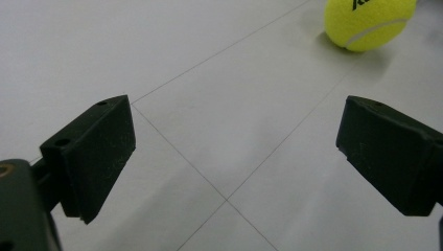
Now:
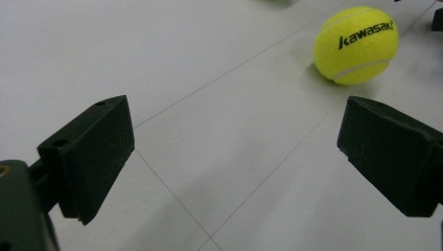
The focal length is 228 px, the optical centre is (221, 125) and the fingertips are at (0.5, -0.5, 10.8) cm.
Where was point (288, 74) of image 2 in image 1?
[298, 43]
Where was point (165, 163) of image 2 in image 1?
[176, 130]
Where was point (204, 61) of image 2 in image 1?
[210, 33]
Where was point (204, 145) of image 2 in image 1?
[214, 113]
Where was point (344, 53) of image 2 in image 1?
[358, 13]
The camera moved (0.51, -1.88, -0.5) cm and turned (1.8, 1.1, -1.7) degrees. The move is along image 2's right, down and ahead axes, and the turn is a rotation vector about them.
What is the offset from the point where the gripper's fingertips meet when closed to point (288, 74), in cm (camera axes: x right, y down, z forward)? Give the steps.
In image 1: (298, 43)
Lens distortion: small
With the camera's turn undone = (298, 43) rotated by (-1.8, -1.1, 1.7) degrees = (295, 54)
Parallax in y = 54 − 74 = -20 px
Pixels from centre = 54 − 125 = -71 px
Depth = (focal length × move down − pixels from centre × move ahead) / parallax = (228 × (-1.88) − (-71) × (-0.5)) / (-20) = (-428.64 − 35.5) / (-20) = -464.14 / (-20) = 23.2 cm
Right of the camera = (x − centre x) × depth / focal length = (288 − 221) × 23.2 / 228 = 6.8 cm
Down from the camera = (y − centre y) × depth / focal length = (74 − 125) × 23.2 / 228 = -5.2 cm
Offset = (right, down, depth) − fingertips = (6.8, -5.2, 23.2) − (0.5, -0.5, 10.8) = (6.3, -4.7, 12.4) cm
If I closed now, would that point be between the fingertips? no
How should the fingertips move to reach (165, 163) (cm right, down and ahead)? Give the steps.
In image 1: (176, 130)
Lens distortion: small
With the camera's turn undone = (176, 130) rotated by (-1.8, -1.1, 1.7) degrees = (171, 136)
Parallax in y = 136 − 163 = -27 px
Pixels from centre = 136 − 125 = 11 px
Depth = (focal length × move down − pixels from centre × move ahead) / parallax = (228 × (-1.88) − 11 × (-0.5)) / (-27) = (-428.64 − (-5.5)) / (-27) = -423.14 / (-27) = 15.7 cm
Right of the camera = (x − centre x) × depth / focal length = (165 − 221) × 15.7 / 228 = -3.9 cm
Down from the camera = (y − centre y) × depth / focal length = (163 − 125) × 15.7 / 228 = 2.6 cm
Offset = (right, down, depth) − fingertips = (-3.9, 2.6, 15.7) − (0.5, -0.5, 10.8) = (-4.4, 3.1, 4.9) cm
If I closed now, would that point be between the fingertips? no
